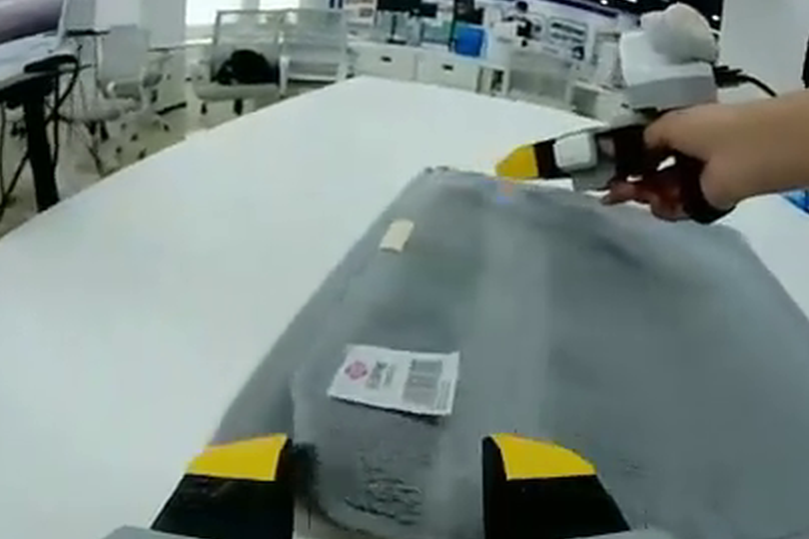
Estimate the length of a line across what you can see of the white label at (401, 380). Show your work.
Physical size ≈ 5.0 cm
Edges: (334, 374), (456, 385)
Size in the image = √((456 - 334)² + (385 - 374)²) = 122 px
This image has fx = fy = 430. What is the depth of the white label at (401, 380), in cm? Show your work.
Depth = focal length · physical size / size in the image = 430 · 5.0 / 122 = 17.6 cm
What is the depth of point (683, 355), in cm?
19.4
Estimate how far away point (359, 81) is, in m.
0.95
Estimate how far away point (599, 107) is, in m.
2.49
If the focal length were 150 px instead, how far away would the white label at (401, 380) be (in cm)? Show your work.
Depth = focal length · physical size / size in the image = 150 · 5.0 / 122 = 6.1 cm
